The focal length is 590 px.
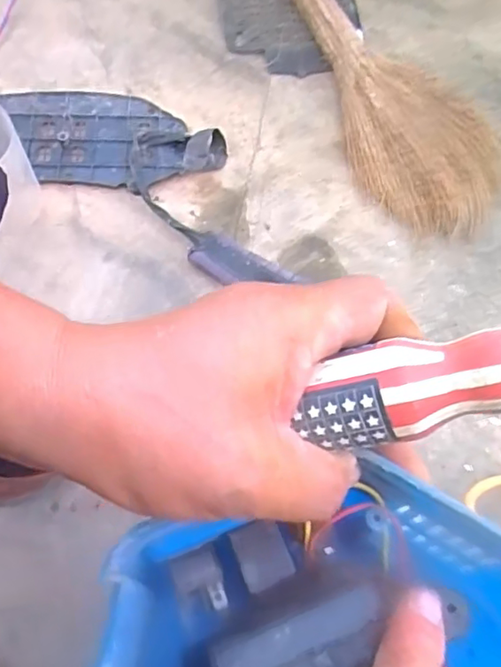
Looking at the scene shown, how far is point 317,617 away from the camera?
21.4 centimetres

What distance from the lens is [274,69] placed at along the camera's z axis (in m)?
0.90

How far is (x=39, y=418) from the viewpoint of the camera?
0.17m

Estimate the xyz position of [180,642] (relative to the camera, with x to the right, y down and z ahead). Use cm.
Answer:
(-2.9, 12.6, 23.9)

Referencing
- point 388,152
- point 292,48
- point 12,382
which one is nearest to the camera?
point 12,382

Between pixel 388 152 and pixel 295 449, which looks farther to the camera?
pixel 388 152

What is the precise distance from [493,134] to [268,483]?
81.6 cm

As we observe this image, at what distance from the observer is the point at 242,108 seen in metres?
0.87

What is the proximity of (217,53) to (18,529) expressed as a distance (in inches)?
28.83

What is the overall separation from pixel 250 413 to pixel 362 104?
2.500 ft

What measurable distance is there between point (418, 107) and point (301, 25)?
0.24 m

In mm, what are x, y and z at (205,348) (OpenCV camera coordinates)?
(-14, 5, 181)

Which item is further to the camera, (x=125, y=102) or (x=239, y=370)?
(x=125, y=102)

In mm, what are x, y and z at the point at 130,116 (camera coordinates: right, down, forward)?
(-174, -314, 847)

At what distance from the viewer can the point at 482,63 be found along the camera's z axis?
0.94 metres

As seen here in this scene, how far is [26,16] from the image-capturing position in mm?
917

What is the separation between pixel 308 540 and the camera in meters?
0.24

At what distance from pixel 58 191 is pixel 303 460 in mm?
718

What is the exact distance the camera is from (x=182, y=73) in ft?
2.95

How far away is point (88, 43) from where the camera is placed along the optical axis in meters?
0.92

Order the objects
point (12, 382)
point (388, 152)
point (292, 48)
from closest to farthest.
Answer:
point (12, 382), point (388, 152), point (292, 48)

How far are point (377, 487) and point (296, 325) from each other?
0.09 metres
